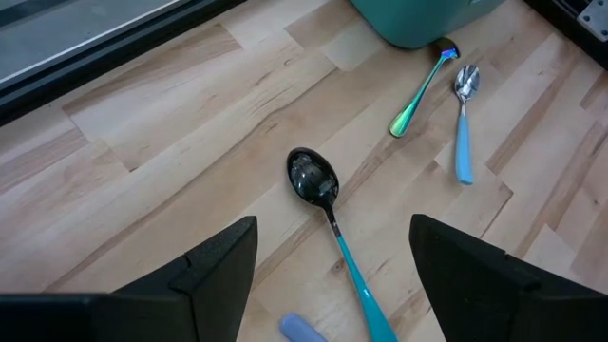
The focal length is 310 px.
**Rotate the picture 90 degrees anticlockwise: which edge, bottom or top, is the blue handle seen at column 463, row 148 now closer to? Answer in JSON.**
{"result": "top"}

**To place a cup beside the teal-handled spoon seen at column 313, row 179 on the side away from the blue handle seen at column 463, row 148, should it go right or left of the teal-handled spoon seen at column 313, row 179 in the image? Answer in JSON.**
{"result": "left"}

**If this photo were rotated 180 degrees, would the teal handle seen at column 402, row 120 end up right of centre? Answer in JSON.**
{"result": "no"}

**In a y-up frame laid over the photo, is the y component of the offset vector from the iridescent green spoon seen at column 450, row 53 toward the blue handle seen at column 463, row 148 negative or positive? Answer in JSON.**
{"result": "negative"}

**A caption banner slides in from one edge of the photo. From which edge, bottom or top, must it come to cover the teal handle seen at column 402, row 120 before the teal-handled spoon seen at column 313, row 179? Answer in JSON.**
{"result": "top"}

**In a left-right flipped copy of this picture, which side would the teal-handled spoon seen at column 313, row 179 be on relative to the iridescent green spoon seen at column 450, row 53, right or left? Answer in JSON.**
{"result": "right"}

